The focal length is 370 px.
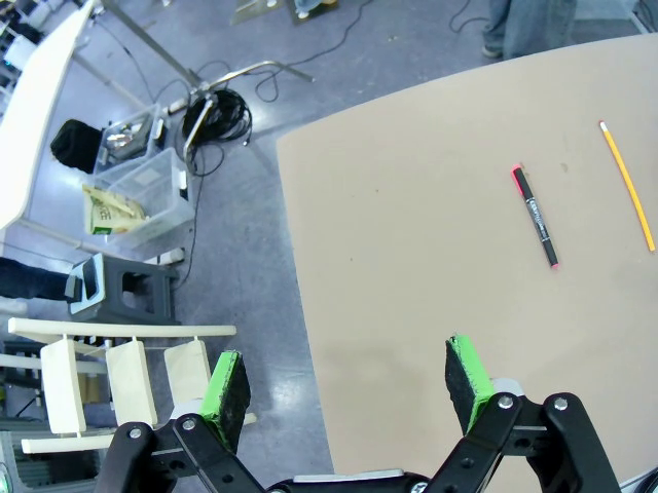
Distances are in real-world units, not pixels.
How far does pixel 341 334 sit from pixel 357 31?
5.866ft

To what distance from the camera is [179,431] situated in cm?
9.1

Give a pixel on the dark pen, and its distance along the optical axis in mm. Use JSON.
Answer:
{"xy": [535, 216], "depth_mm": 392}

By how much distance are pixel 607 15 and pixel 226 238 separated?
227.5 centimetres

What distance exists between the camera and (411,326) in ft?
1.385

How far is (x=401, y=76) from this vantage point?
5.110ft

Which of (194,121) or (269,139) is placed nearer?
(269,139)

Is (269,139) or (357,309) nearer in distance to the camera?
(357,309)

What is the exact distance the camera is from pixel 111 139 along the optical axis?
2026 mm

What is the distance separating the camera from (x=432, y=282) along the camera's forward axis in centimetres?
42.6

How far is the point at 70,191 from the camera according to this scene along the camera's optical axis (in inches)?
90.65

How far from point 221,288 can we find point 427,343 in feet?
4.250

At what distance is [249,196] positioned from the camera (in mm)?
1658

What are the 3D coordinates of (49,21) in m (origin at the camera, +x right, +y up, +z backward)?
(-4.553, 3.770, -3.967)

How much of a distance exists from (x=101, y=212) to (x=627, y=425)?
2064mm

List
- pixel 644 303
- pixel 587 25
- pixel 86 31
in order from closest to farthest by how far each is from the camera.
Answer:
pixel 644 303 < pixel 587 25 < pixel 86 31

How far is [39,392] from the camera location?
76.27 inches

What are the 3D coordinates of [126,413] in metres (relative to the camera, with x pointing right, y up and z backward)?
(-0.722, -0.584, -1.116)
